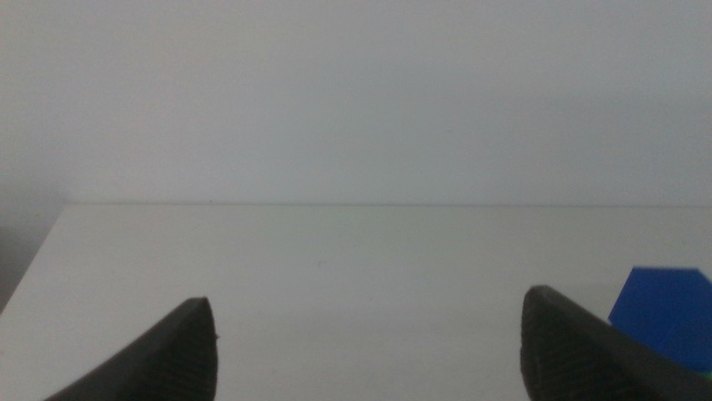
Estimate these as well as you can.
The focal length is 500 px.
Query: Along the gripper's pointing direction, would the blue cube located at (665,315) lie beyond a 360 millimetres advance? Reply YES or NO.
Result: NO.
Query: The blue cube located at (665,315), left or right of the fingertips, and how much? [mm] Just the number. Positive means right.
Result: +201
